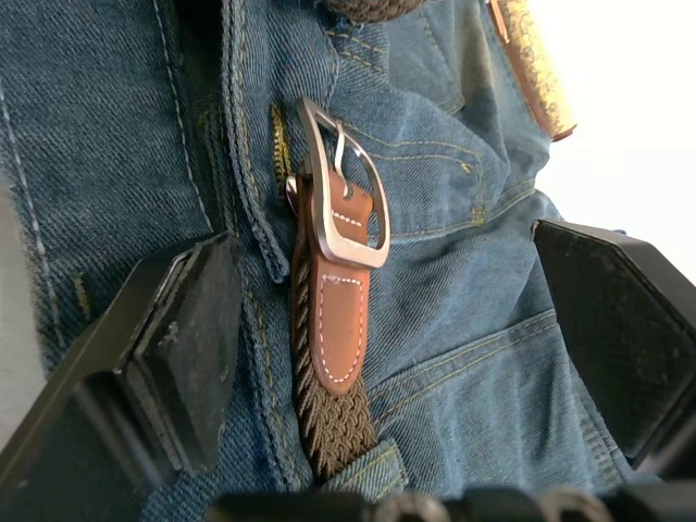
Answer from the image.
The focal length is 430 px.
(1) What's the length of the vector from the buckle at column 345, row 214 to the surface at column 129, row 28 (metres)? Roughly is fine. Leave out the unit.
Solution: 0.07
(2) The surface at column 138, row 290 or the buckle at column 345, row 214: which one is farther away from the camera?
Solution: buckle at column 345, row 214
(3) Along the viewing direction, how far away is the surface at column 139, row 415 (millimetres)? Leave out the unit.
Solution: 60
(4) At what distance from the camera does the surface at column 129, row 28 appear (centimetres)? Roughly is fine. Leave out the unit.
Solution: 10
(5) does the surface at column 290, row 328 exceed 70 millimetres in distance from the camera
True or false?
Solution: true
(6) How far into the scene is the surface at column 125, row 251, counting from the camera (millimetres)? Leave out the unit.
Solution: 86
